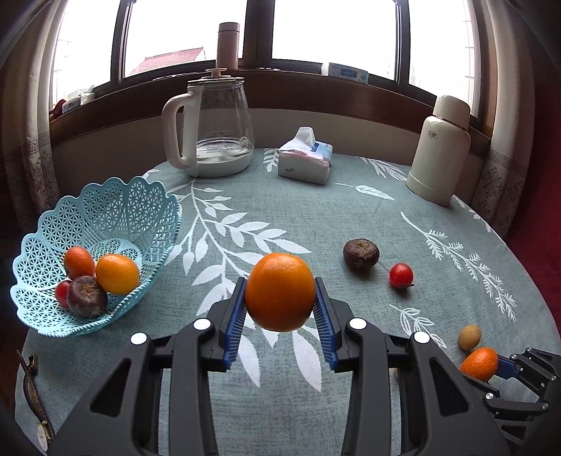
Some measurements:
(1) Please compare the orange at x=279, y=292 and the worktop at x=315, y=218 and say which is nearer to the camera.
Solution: The orange.
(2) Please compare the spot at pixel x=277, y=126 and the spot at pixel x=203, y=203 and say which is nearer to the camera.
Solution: The spot at pixel x=203, y=203 is the nearer one.
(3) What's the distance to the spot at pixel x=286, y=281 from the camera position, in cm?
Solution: Its depth is about 9.7 cm.
